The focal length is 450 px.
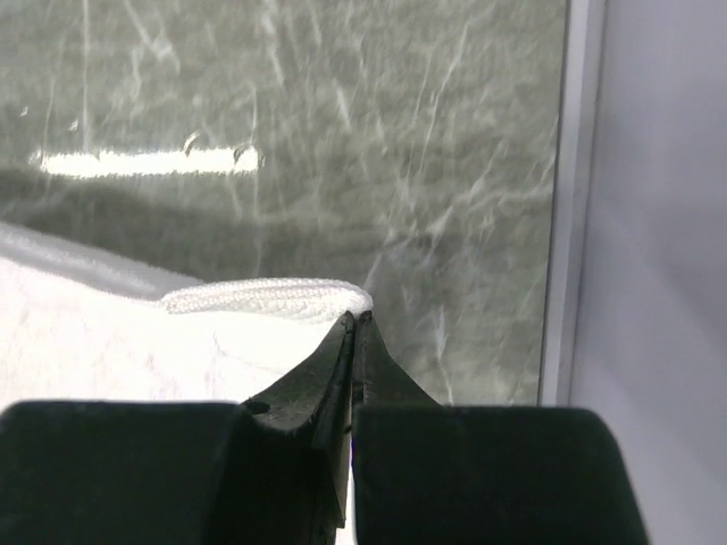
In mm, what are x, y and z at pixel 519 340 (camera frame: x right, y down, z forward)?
(85, 40, 257)

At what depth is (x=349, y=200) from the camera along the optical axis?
244 mm

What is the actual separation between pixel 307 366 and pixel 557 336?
202 mm

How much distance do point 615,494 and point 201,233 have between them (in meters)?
0.25

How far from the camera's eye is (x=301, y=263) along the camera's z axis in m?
0.26

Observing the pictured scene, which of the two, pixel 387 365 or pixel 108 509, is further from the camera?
pixel 387 365

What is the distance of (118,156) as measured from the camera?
0.25 m

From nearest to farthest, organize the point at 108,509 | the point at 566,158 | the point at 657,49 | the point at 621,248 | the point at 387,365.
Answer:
the point at 108,509 → the point at 387,365 → the point at 657,49 → the point at 621,248 → the point at 566,158

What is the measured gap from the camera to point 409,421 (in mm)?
33

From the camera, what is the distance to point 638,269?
0.20 meters

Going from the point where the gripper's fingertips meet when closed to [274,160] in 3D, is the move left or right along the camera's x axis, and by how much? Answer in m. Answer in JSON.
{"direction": "left", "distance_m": 0.048}

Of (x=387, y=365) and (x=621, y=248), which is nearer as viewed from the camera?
(x=387, y=365)

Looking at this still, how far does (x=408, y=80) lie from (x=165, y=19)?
0.13 m

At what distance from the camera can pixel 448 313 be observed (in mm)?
256

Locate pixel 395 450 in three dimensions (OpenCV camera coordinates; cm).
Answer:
(0.2, 1.3, 3.2)

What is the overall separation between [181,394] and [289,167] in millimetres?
153

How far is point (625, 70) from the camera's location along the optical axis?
0.21 m

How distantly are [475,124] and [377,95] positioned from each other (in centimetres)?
5.3

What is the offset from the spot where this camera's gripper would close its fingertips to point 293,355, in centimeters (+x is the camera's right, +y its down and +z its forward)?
(-3.5, 2.5, 7.6)

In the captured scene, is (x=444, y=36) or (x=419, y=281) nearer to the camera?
(x=444, y=36)

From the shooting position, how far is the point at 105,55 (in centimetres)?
23.4

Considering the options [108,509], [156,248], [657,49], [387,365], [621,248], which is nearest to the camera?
[108,509]

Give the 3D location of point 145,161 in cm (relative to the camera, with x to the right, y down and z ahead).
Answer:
(-12.6, -6.0, 24.6)

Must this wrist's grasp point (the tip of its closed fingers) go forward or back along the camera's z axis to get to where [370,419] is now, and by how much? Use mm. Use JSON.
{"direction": "back", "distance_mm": 116}

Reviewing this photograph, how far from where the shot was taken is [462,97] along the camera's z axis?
228 millimetres

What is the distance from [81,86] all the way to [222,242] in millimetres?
111

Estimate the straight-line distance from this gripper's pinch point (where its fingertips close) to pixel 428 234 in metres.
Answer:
0.11
